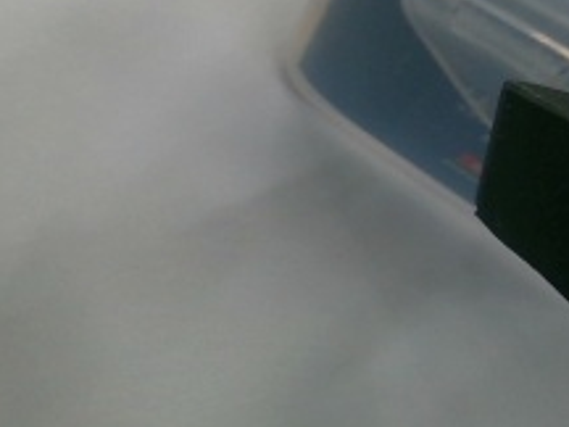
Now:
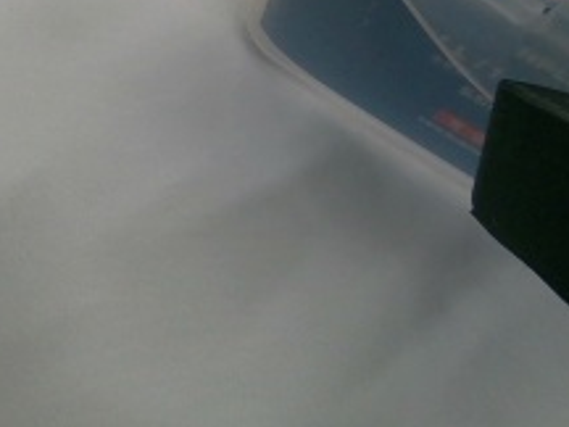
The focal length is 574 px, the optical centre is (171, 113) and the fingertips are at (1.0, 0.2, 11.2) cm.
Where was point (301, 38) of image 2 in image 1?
[337, 81]
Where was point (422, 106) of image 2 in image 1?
[446, 149]
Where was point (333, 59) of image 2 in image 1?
[365, 101]
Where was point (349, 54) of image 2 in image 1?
[380, 98]
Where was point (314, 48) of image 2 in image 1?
[348, 91]
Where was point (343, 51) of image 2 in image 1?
[375, 95]
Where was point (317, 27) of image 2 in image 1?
[352, 72]
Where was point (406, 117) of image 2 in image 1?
[431, 158]
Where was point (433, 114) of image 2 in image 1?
[456, 157]
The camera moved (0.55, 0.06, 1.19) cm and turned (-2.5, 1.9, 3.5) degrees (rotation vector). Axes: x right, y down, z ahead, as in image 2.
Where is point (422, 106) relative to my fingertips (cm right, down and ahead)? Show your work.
Match in image 1: (446, 149)
Lens distortion: small
Corrected for the turn = (446, 149) rotated by (2.5, -1.9, -3.5) degrees = (424, 108)
Disparity in x = 424 − 422 = 2 px, too small to triangulate
Estimated depth ≈ 11.9 cm
Right of the camera = (x − centre x) × depth / focal length = (422 − 171) × 11.9 / 574 = 5.2 cm
Down from the camera = (y − centre y) × depth / focal length = (106 − 113) × 11.9 / 574 = -0.1 cm
From the fingertips = (right, down, depth) − fingertips = (5.2, -0.1, 11.9) − (1.0, 0.2, 11.2) = (4.2, -0.3, 0.7) cm
Is that point where the fingertips would close? maybe
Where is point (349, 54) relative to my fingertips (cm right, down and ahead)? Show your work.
Match in image 1: (380, 98)
Lens distortion: small
Corrected for the turn = (380, 98) rotated by (2.5, -1.9, -3.5) degrees = (357, 61)
Disparity in x = 357 − 349 = 8 px, too small to triangulate
Estimated depth ≈ 12.0 cm
Right of the camera = (x − centre x) × depth / focal length = (349 − 171) × 12.0 / 574 = 3.7 cm
Down from the camera = (y − centre y) × depth / focal length = (54 − 113) × 12.0 / 574 = -1.2 cm
From the fingertips = (right, down, depth) − fingertips = (3.7, -1.2, 12.0) − (1.0, 0.2, 11.2) = (2.7, -1.4, 0.8) cm
Is that point where the fingertips would close? maybe
